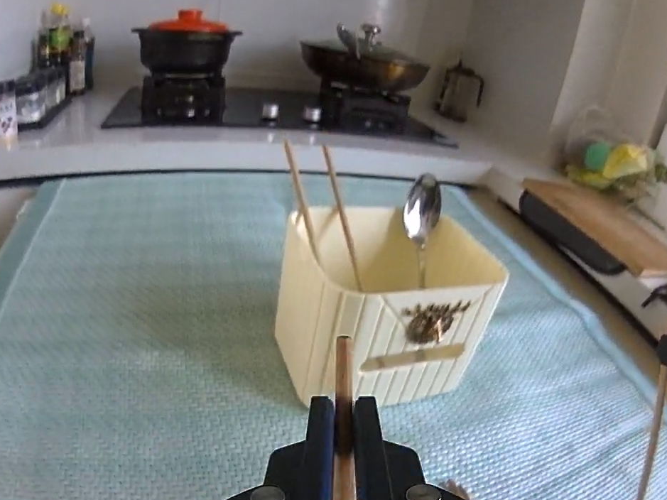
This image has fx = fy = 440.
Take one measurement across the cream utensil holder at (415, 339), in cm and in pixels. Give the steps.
True size ≈ 17.9 cm
Edges: (389, 404), (393, 209)
Size in pixels = √((393 − 389)² + (404 − 209)²) = 195 px
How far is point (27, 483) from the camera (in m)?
0.237
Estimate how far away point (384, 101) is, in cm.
96.5
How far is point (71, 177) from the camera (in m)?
0.624
